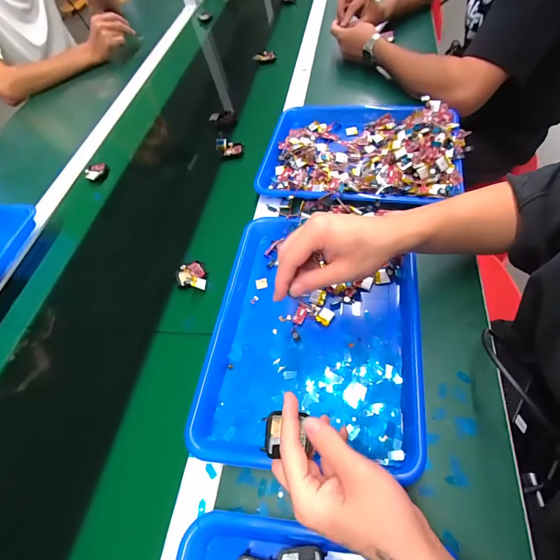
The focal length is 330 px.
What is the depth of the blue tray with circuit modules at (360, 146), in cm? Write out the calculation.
Endpoints: (266, 152), (464, 152)
Physical span ≈ 35.1 cm
Span in the image = 464 - 266 = 198 px
Depth = focal length * physical span / span in the image = 330 * 35.1 / 198 = 58.5 cm
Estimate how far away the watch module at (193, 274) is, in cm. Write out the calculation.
Endpoints: (176, 275), (206, 275)
Physical span ≈ 4.6 cm
Span in the image = 206 - 176 = 30 px
Depth = focal length * physical span / span in the image = 330 * 4.6 / 30 = 50.6 cm
